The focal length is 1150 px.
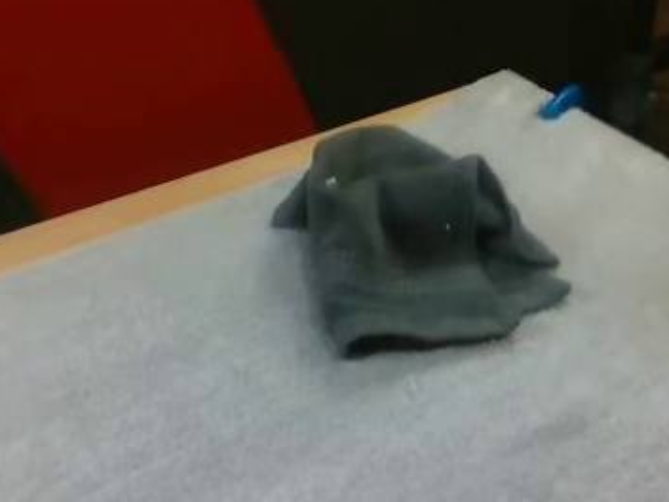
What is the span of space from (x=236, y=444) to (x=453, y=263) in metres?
0.159

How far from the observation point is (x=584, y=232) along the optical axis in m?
0.654

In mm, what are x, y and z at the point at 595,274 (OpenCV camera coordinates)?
(143, 13, 625)

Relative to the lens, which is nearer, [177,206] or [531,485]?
[531,485]

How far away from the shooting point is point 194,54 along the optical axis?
763 mm

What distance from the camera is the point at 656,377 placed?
1.847 ft

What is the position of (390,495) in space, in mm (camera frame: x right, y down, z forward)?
(25, 108, 511)

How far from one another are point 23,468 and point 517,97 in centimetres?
40.4

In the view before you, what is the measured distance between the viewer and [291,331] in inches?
23.43

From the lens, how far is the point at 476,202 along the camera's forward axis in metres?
0.625

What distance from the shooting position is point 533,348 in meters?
0.581

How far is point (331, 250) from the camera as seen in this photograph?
60.6 cm

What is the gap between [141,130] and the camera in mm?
772

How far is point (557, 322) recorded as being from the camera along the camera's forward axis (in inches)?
23.47

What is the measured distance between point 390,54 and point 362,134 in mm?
201

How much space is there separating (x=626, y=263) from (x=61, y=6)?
358mm

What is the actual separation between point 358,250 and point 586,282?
0.127m

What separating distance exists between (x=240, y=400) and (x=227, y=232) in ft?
0.427

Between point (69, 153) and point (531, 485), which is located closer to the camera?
point (531, 485)

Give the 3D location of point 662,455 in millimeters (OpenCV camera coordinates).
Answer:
(151, 95, 523)

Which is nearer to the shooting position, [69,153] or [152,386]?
[152,386]
